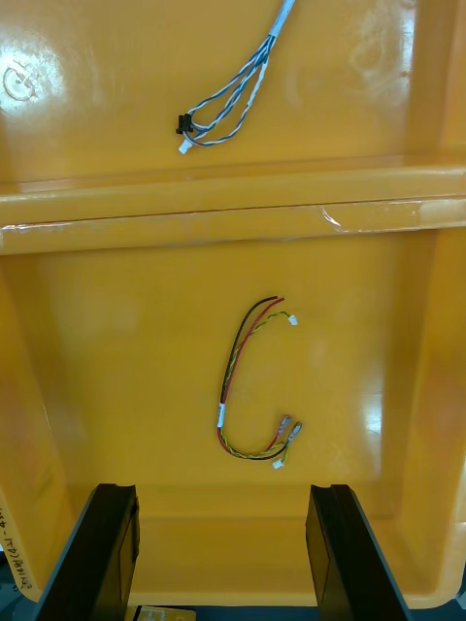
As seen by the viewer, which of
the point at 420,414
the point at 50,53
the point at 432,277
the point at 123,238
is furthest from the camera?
the point at 420,414

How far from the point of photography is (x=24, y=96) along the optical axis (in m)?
0.23

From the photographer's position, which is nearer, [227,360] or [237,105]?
[237,105]

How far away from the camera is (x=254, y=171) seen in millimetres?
224

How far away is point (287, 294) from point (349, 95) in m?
0.13

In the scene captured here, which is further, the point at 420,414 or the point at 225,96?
the point at 420,414

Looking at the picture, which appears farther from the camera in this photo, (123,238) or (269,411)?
(269,411)

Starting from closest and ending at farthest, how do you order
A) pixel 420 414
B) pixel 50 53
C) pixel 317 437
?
pixel 50 53 → pixel 420 414 → pixel 317 437

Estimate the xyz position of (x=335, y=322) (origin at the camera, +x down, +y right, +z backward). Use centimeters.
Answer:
(0.9, 8.1, -27.9)

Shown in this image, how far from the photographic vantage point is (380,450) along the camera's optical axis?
31.9 centimetres

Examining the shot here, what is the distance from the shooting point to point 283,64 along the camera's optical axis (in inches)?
8.74

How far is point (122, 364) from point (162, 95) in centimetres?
19.1

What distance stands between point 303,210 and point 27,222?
14.0cm

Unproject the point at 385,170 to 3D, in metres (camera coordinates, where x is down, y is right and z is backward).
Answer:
(-0.068, 0.079, -0.186)

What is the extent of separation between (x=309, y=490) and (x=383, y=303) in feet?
0.59

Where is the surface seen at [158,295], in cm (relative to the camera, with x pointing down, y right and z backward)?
(-1.1, -4.8, -27.7)

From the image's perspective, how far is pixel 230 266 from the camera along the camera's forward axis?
26.8 centimetres

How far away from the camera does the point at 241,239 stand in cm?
19.6

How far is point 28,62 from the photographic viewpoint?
22.7cm

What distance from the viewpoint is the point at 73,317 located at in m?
0.29

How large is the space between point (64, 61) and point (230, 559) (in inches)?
15.21

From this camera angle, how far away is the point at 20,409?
29.4 cm

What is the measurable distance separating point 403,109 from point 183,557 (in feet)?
1.24
